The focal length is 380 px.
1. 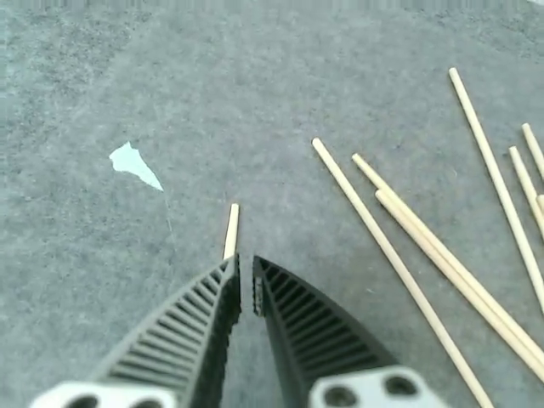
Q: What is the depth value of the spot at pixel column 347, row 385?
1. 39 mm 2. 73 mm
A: 2
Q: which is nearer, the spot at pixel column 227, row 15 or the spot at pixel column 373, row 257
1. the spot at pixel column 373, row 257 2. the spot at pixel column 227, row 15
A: 1
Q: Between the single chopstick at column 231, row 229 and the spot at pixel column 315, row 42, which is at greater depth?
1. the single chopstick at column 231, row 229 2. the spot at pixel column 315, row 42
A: 2
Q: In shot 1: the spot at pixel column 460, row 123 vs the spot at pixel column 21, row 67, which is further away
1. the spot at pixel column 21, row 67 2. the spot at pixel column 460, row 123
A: 2
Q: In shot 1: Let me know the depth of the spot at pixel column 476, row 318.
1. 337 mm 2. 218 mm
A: 2
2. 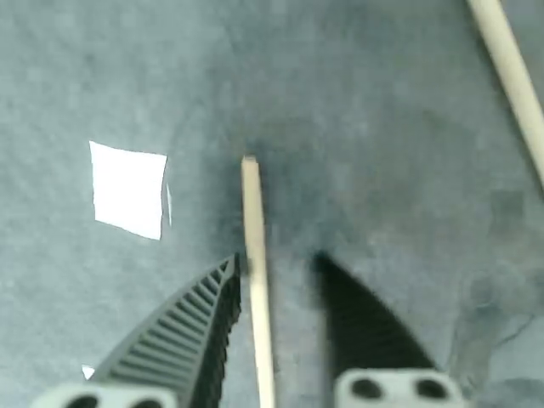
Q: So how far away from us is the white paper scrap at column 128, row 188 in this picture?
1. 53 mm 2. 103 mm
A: 2
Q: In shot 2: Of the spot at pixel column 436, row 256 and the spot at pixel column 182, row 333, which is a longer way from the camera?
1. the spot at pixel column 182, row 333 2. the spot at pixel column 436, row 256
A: 2
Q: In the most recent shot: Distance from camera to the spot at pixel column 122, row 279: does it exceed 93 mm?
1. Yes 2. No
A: 1
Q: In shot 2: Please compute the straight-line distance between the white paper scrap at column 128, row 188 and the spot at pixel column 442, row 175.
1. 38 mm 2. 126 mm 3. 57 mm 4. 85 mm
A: 4
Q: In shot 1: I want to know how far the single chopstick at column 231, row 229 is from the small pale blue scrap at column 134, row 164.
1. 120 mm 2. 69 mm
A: 2
